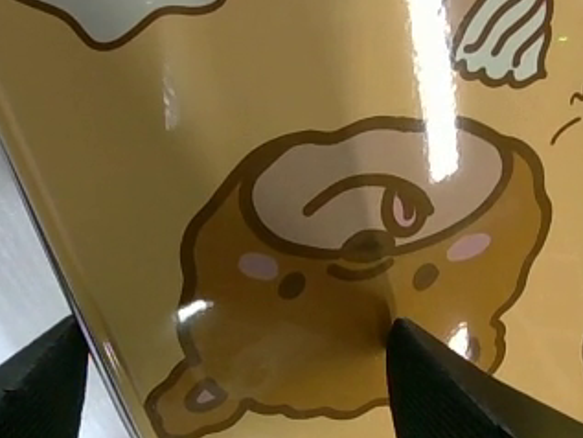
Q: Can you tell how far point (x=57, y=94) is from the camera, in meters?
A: 0.102
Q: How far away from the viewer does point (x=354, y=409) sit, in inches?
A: 6.2
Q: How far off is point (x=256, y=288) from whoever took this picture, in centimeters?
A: 13.3
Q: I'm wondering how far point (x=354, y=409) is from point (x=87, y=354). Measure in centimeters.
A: 5.9
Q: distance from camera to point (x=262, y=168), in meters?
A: 0.120
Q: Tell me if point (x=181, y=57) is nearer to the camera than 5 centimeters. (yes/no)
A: no
